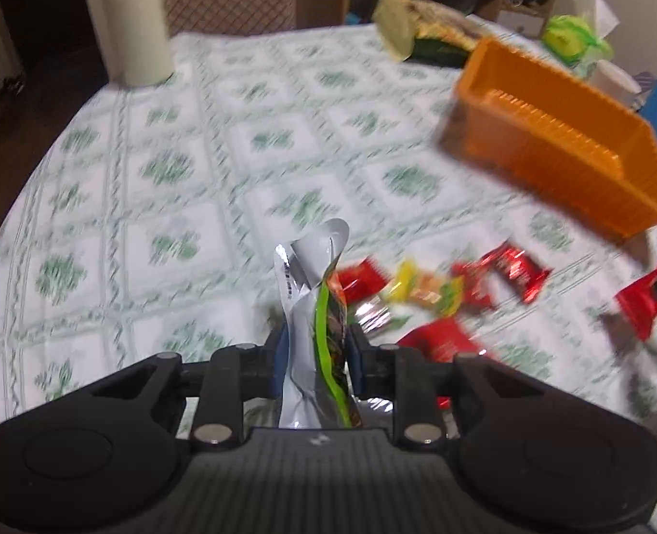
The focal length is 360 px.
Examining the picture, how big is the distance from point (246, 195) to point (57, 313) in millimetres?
178

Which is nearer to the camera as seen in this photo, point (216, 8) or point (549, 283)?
point (549, 283)

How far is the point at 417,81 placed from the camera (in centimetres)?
38.8

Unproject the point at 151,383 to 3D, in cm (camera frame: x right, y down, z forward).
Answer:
(-4.3, 2.9, 7.7)

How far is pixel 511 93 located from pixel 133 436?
0.51m

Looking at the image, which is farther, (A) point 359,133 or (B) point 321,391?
(A) point 359,133

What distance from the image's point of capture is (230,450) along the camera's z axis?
0.06 m

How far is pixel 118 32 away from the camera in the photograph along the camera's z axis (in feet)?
0.95

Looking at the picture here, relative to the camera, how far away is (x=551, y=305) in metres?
0.24

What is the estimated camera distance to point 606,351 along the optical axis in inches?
8.72

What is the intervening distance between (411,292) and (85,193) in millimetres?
290

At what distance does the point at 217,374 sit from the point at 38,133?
2.15 m

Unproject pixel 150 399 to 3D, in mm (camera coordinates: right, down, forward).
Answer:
(-39, 30, 69)

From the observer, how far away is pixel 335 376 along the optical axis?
13.1 centimetres

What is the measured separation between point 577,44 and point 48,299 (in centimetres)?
86.9

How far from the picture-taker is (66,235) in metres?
0.24

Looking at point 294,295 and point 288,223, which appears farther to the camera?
point 288,223

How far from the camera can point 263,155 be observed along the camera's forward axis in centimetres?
30.0

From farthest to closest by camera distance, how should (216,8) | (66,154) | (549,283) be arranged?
(216,8)
(66,154)
(549,283)

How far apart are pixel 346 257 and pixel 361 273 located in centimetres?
3.1

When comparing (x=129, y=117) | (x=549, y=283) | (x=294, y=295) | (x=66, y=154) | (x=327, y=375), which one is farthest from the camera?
(x=129, y=117)

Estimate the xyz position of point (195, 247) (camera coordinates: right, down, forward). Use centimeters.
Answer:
(-9.6, -1.4, 24.9)

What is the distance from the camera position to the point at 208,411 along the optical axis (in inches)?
2.72
